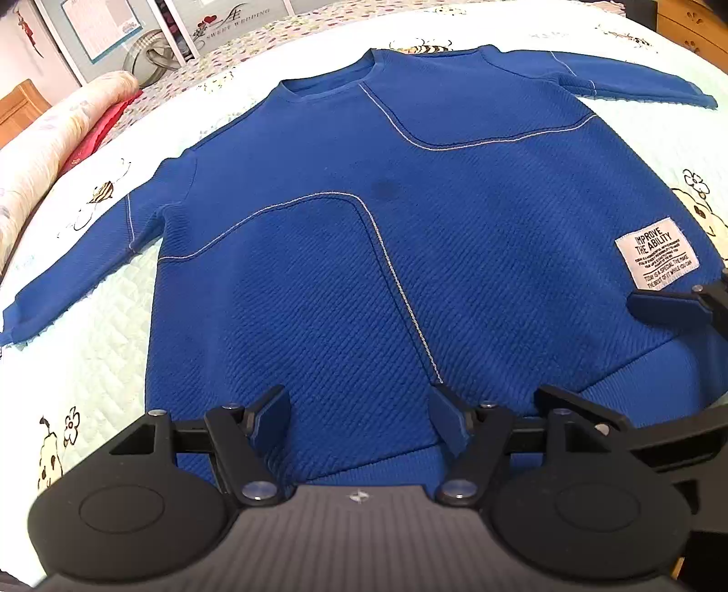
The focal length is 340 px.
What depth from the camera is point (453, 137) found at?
0.830ft

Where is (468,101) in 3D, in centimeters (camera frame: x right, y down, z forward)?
(11.1, -20.8, 28.3)

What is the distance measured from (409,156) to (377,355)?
170 millimetres

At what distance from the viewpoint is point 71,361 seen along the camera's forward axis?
24.2cm

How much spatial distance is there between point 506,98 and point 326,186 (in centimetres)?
21.1

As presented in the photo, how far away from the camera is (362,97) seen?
13.11 inches

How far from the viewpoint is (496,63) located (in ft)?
1.052

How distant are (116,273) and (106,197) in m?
0.234

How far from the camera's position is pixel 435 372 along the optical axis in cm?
15.8

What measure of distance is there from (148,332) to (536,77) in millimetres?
462

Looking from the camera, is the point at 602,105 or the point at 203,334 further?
the point at 602,105

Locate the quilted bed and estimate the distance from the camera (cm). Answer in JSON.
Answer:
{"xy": [91, 364], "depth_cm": 23.1}

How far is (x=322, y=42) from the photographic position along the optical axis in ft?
1.856

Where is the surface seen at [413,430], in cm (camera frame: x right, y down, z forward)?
(2.5, 5.6, 14.6)

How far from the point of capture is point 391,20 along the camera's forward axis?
0.585m

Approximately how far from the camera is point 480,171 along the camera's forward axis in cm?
22.5

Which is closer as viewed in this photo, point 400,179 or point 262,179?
point 400,179

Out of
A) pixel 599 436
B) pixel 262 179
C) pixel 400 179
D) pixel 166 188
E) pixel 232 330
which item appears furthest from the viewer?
pixel 166 188
